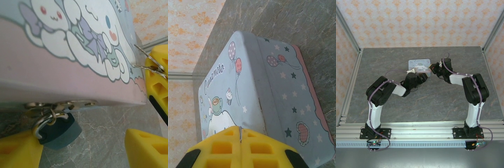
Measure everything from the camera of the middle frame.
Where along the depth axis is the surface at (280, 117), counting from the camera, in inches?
4.1 in
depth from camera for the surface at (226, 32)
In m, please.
0.323 m
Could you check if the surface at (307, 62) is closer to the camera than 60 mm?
no
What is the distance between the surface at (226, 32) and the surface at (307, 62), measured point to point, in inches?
9.3 in
